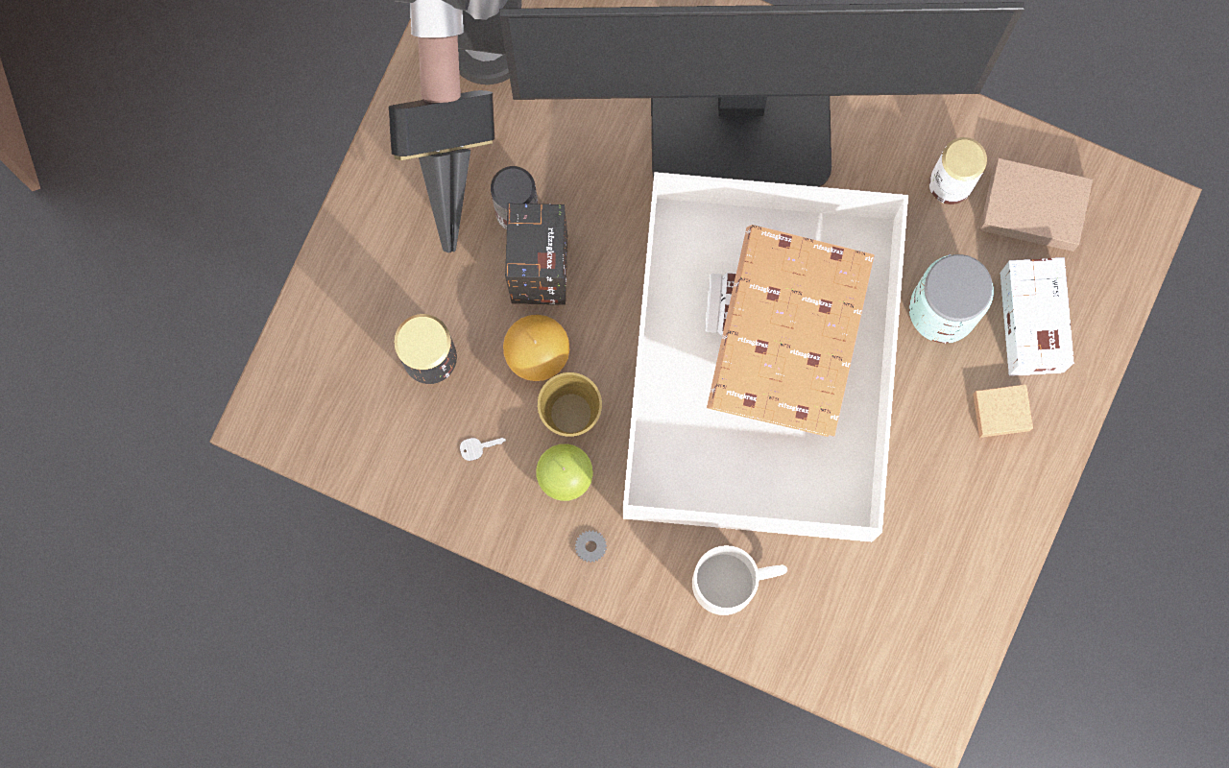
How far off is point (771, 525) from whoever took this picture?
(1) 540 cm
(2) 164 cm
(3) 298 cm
3
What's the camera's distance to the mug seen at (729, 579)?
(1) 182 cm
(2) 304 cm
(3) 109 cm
2
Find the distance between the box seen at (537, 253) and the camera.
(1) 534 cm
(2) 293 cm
2
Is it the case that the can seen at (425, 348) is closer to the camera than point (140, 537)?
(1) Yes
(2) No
1
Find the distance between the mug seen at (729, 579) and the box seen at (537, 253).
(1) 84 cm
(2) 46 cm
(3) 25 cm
2
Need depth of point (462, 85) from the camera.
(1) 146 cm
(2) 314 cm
2
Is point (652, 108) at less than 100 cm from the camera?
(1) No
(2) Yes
1
